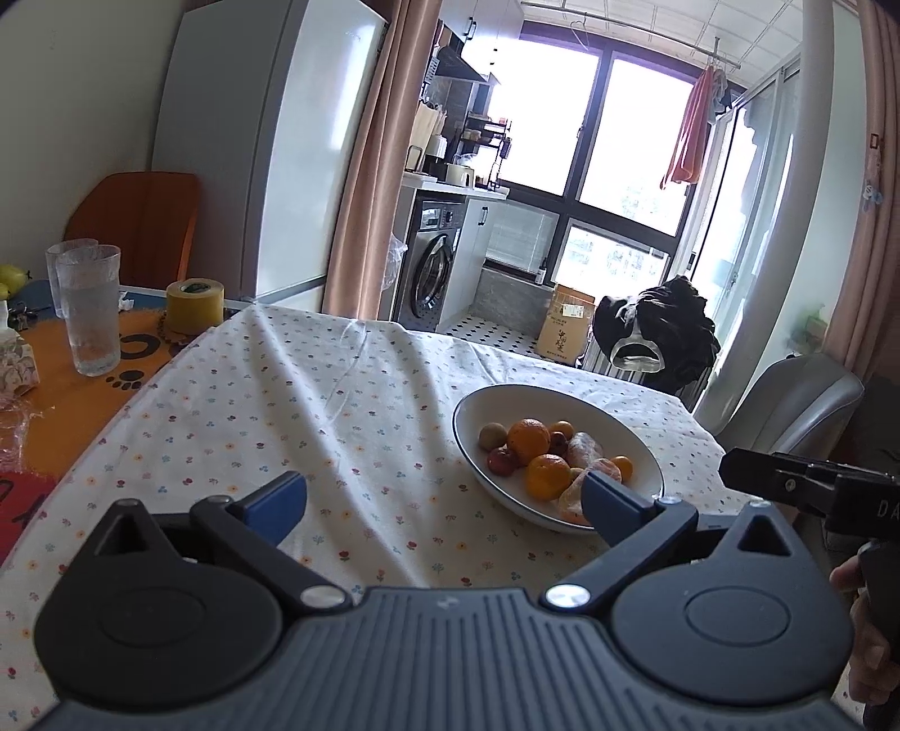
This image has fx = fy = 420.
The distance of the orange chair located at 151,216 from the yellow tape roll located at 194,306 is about 69.3 centimetres.
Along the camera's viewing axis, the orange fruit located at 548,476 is 32.6 centimetres out.
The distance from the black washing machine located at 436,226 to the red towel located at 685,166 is 133.5 centimetres.
